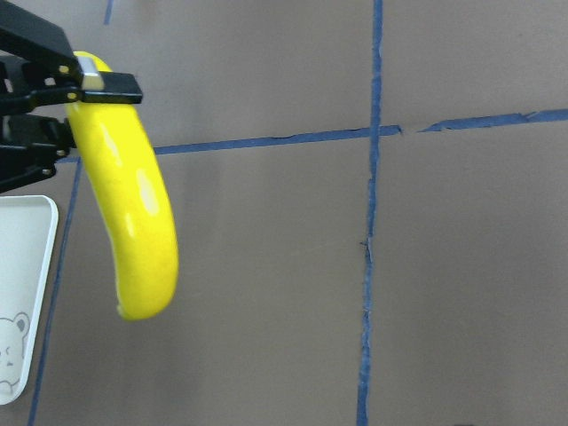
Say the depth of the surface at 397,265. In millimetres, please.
365

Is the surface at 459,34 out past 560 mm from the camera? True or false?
false

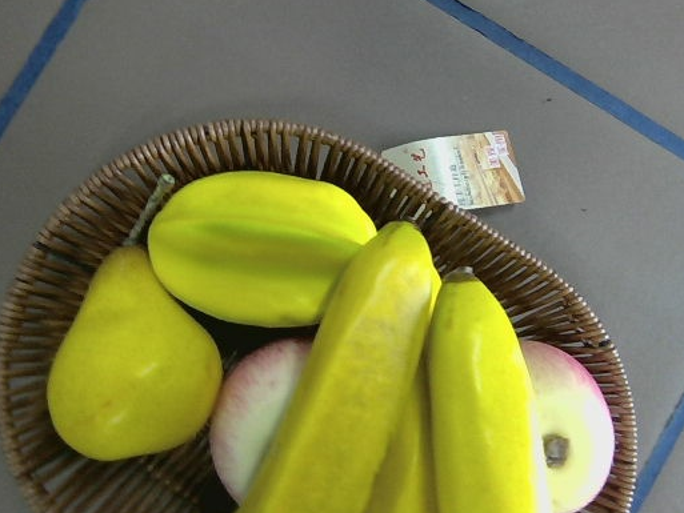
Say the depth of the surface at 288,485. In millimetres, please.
204

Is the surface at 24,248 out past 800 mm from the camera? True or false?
false

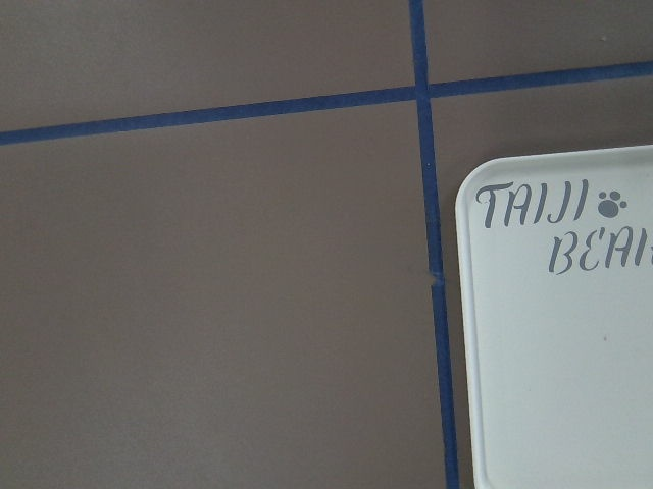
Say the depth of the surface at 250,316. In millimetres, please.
366

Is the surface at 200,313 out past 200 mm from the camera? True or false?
true

